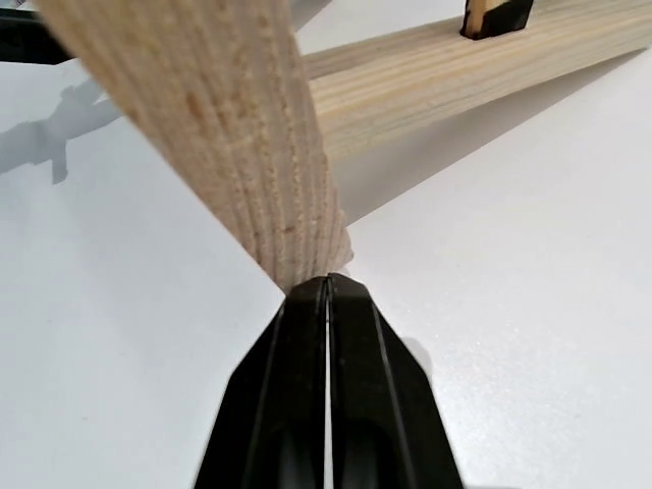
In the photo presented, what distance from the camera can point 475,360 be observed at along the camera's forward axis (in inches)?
4.94

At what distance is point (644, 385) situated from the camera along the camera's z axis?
0.355 feet

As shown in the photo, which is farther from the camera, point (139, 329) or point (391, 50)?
point (139, 329)

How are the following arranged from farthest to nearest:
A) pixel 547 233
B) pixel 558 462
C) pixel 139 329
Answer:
pixel 139 329 > pixel 547 233 > pixel 558 462

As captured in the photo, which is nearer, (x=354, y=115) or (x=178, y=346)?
(x=354, y=115)

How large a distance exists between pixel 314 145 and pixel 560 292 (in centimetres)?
12.1

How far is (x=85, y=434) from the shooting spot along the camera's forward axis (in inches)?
6.04

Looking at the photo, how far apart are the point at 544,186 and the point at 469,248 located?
49mm

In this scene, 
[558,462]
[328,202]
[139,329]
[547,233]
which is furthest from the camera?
[139,329]

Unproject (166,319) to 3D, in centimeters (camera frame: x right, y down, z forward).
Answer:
(-8.7, 3.1, 16.9)

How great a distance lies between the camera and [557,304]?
0.13 m

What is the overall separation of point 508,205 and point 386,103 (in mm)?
86

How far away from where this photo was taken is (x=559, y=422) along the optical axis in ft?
0.36

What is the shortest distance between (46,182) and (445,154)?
0.32 metres

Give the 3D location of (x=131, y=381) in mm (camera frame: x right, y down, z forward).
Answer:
(-99, 60, 158)

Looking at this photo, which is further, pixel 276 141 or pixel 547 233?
pixel 547 233

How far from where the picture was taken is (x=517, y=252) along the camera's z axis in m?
0.14

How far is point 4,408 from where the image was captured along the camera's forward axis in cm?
17.5

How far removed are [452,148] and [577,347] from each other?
114mm

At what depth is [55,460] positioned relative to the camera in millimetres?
153

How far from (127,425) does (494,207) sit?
0.21 meters

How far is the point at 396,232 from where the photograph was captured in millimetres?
158

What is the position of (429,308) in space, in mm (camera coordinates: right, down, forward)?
(47, 20, 139)
